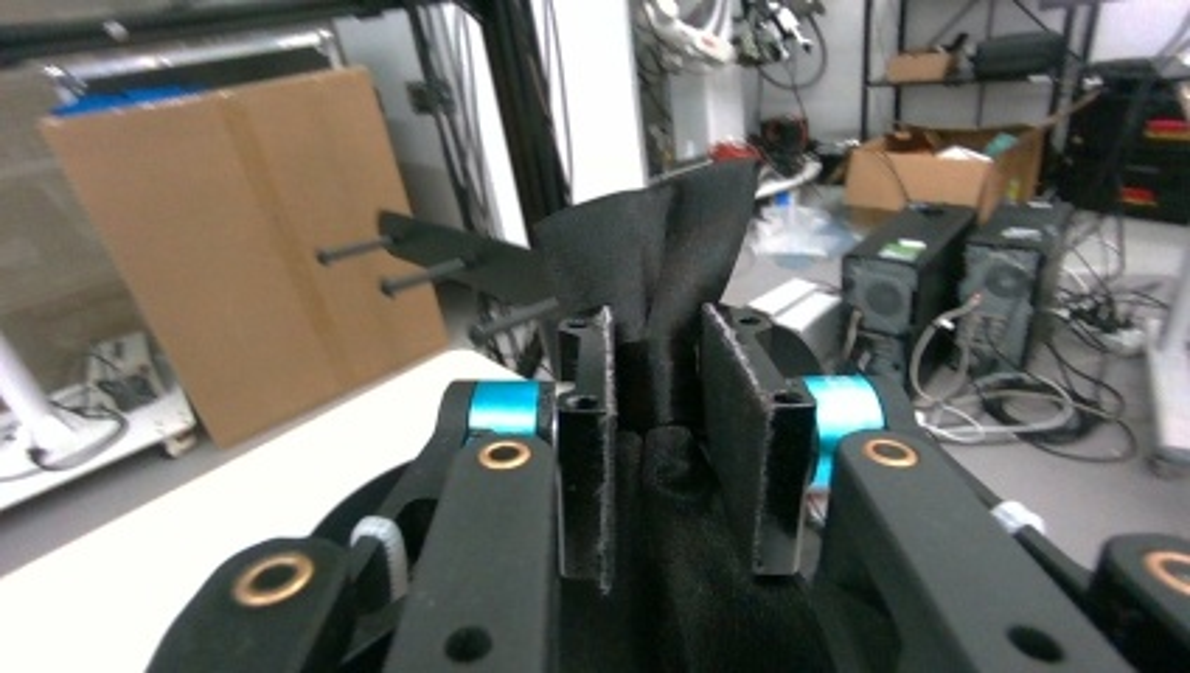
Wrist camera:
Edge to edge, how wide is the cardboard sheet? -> roughly 0.725 meters
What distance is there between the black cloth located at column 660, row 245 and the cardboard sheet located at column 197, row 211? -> roughly 1.714 meters
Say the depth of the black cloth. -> roughly 0.110 meters
